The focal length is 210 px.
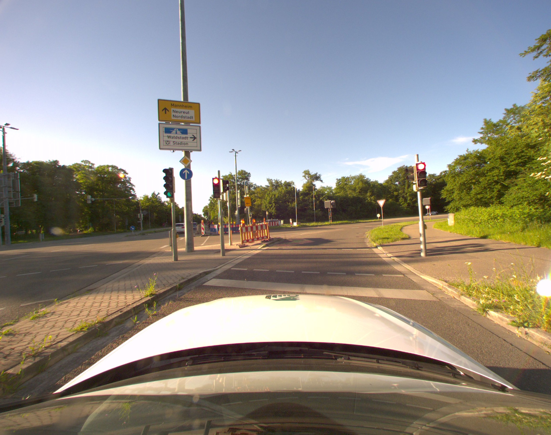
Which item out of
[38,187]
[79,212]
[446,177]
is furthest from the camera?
[79,212]

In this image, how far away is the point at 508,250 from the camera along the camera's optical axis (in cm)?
672

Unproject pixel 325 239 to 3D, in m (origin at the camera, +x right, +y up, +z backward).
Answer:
(3.00, -1.48, -13.32)

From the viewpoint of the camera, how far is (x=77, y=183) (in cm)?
4723

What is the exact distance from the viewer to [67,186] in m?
46.9

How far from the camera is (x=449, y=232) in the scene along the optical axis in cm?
1294

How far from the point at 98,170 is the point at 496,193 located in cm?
8231

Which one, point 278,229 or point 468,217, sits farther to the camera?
point 278,229

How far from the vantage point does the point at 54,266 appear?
7.74 meters

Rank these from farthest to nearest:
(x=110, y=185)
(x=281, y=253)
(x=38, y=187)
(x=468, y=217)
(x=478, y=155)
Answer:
(x=110, y=185) → (x=38, y=187) → (x=478, y=155) → (x=468, y=217) → (x=281, y=253)

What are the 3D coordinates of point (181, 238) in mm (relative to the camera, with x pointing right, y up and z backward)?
(-9028, -2030, -19048)

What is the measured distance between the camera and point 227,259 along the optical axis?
7.67 m

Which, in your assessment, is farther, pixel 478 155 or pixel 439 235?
pixel 478 155

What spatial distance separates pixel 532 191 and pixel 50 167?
70.8 meters

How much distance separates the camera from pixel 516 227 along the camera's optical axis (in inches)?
393

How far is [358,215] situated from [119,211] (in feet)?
241

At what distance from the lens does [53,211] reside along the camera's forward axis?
4506cm

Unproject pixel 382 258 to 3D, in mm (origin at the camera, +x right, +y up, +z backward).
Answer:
(3676, -1477, -7332)

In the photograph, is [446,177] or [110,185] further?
[110,185]

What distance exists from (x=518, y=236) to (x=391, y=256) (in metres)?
5.03

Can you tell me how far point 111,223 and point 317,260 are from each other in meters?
69.9

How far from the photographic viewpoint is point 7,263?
9.04 meters

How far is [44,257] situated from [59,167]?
5494 cm
